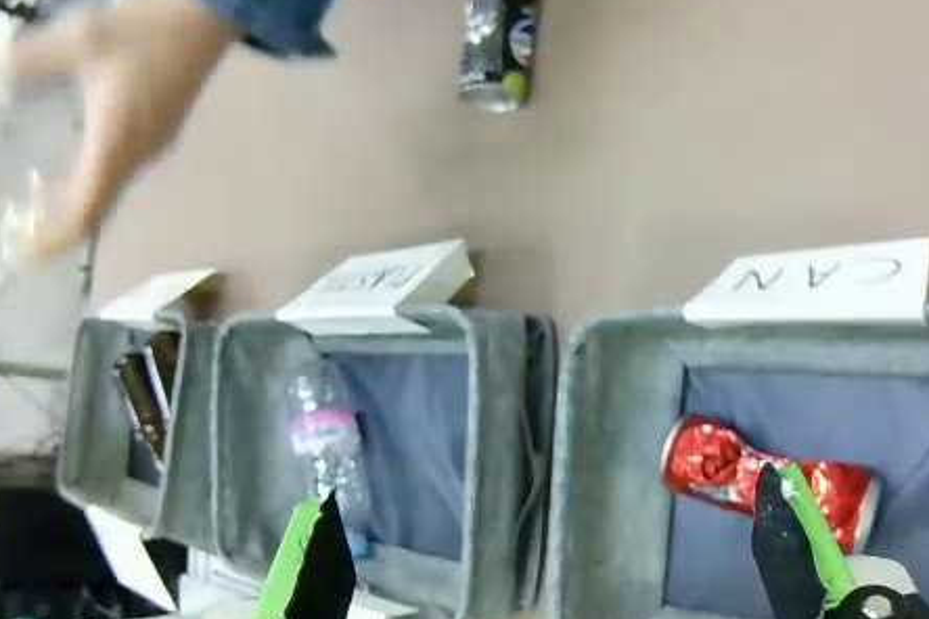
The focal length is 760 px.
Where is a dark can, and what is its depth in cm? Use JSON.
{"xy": [501, 40], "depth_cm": 57.7}
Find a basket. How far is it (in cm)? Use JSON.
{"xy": [593, 500], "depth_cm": 45.9}
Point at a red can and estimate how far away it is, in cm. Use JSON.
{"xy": [710, 459], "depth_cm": 42.8}
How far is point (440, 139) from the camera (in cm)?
64.2
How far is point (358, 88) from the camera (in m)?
0.708
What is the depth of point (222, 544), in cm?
60.0
